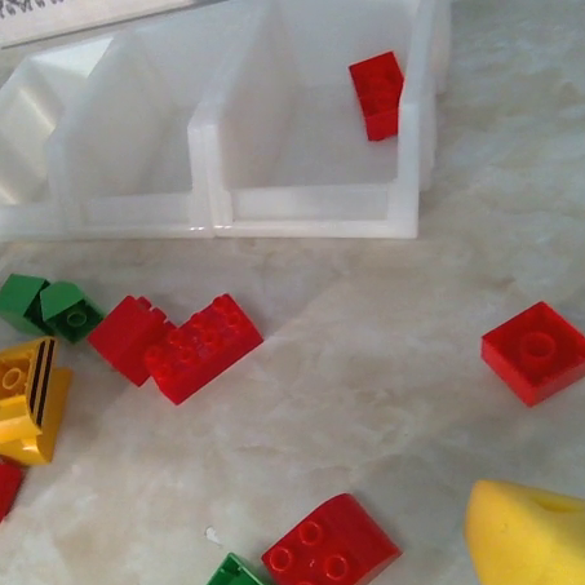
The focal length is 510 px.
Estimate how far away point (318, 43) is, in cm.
36.6
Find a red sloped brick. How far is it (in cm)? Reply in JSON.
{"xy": [333, 557], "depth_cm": 20.0}
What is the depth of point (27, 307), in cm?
34.6
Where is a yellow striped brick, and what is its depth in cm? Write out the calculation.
Location: (29, 395)
Edges: (10, 460), (38, 339)
Span in the image = sqrt((38 - 10)**2 + (460 - 339)**2) = 124 px
True span ~ 7.5 cm
Distance = focal length * true span / span in the image = 510 * 7.5 / 124 = 30.8 cm
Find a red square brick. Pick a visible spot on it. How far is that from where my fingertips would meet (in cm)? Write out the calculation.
Where the fingertips would meet: pixel (225, 507), depth ~ 9.3 cm
Red square brick: pixel (539, 353), depth ~ 21.3 cm
Forward = object depth - fingertip depth = 21.3 - 9.3 = 12.0 cm
Right of the fingertips ~ 13.3 cm
Down from the fingertips ~ -1.9 cm
Straight-line distance = sqrt(forward**2 + right**2 + down**2) = sqrt(12.0**2 + 13.3**2 + (-1.9)**2) = 18.0 cm
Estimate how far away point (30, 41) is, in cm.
72.7
